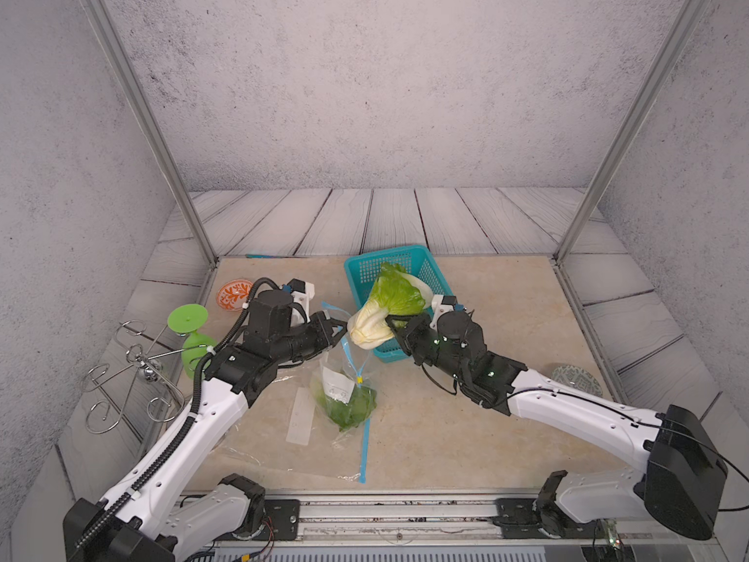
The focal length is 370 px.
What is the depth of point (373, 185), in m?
1.076
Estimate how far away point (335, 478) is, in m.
0.802
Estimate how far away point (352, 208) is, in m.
1.137
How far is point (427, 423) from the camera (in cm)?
88.2
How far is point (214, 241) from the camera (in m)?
1.224
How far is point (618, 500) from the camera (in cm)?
52.0
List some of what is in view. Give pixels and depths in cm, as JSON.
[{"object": "metal wire cup rack", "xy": [144, 358], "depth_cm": 64.6}]
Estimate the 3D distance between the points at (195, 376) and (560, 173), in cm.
104.4
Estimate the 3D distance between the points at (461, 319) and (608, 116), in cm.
73.1
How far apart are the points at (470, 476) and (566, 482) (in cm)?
21.7
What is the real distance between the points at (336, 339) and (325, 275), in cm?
52.4
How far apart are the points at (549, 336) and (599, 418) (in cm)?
62.2
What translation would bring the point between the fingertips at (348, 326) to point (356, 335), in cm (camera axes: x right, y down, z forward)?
1.9, 1.2, -3.3
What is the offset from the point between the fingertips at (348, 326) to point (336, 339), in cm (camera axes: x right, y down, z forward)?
-1.9, 1.7, -5.5
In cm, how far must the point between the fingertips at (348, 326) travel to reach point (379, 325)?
6.5
